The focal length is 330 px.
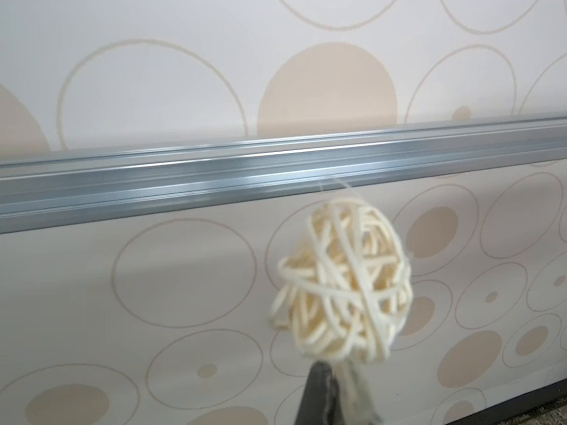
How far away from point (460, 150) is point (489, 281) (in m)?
0.219

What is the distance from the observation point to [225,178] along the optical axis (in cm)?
20.5

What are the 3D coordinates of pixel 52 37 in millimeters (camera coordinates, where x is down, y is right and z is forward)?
(-84, -115, 180)

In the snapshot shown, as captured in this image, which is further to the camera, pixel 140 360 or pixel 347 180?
pixel 140 360

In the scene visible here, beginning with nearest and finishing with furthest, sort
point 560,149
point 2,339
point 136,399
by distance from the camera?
point 560,149, point 2,339, point 136,399

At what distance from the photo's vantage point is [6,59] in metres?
0.183

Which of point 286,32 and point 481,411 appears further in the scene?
point 481,411

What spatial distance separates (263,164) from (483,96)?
0.185 meters

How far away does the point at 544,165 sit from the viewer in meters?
0.290

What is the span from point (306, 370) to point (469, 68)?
32.4cm

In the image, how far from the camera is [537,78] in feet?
0.779

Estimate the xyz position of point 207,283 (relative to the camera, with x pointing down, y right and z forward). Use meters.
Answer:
(0.053, -0.059, 0.285)

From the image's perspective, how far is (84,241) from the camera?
24.5cm

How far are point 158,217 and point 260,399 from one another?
0.237 metres

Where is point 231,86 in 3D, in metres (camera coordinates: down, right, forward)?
(-0.074, -0.031, 0.206)

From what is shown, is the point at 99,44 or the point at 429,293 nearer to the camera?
the point at 99,44

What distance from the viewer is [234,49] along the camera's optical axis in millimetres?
195

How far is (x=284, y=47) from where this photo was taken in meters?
0.198

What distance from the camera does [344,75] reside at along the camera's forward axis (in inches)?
8.37

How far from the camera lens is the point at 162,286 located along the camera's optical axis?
277mm

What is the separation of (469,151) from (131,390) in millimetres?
346

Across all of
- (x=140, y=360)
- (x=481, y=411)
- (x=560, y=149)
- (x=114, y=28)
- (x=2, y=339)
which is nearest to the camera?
(x=114, y=28)

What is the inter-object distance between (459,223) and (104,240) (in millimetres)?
303
